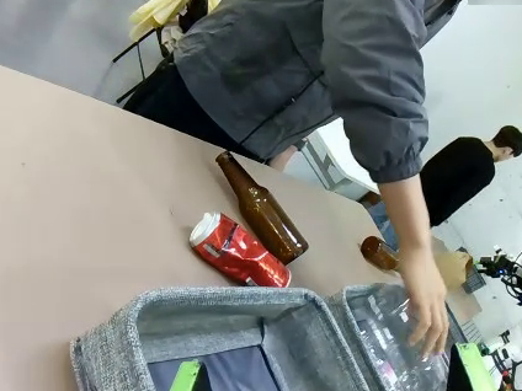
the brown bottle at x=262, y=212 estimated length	19.4 cm
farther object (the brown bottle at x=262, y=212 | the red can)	the brown bottle
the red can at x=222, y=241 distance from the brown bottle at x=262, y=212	14.1 cm
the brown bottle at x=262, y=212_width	5.3 cm
